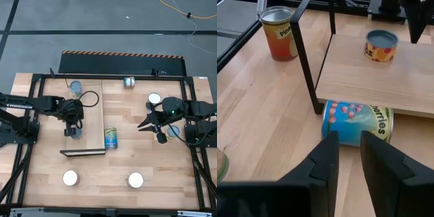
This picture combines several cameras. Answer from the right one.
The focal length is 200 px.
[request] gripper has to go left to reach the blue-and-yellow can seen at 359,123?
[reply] no
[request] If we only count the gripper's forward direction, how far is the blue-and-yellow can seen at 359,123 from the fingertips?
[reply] 0.157 m
